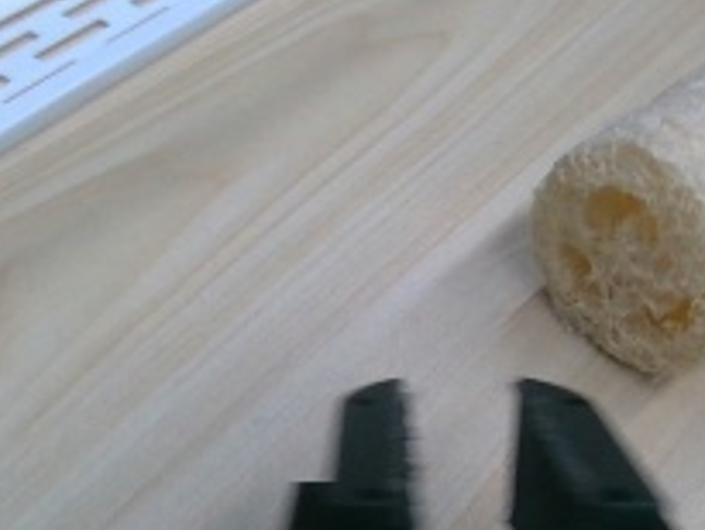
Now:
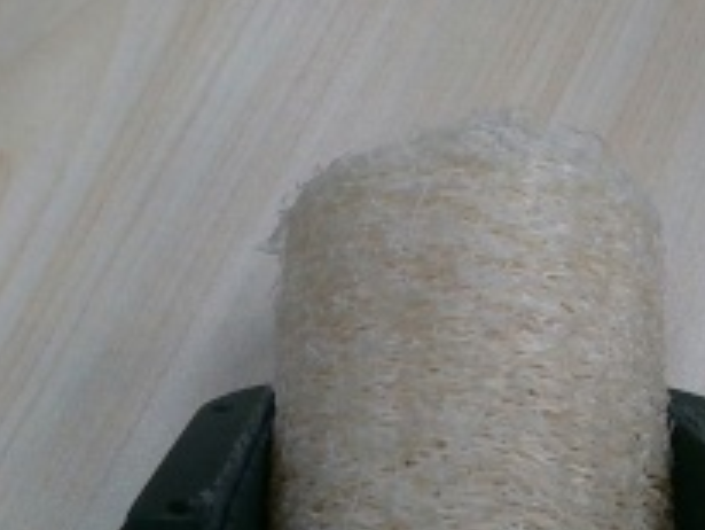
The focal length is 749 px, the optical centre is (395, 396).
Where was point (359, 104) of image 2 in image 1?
[676, 66]
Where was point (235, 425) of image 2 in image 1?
on the gripper
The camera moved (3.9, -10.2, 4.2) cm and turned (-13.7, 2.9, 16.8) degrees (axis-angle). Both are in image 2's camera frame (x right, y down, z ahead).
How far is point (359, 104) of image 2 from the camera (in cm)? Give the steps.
Match in image 1: (676, 66)
Lens distortion: small
Without the rotation = (676, 66) rotated by (13.7, -2.9, -16.8) degrees = (525, -245)
Parallax in y = -245 - 104 = -349 px
Pixels from centre = -245 - 396 = -641 px
Depth = (focal length * move down - pixels from centre * move ahead) / parallax = (749 * (-10.2) - (-641) * 4.2) / (-349) = (-7639.8 - (-2692.2)) / (-349) = -4947.6 / (-349) = 14.2 cm
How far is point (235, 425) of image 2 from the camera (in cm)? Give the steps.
Match in image 1: it moves with the camera, so can't triangulate
Depth by eye ≈ 8.4 cm
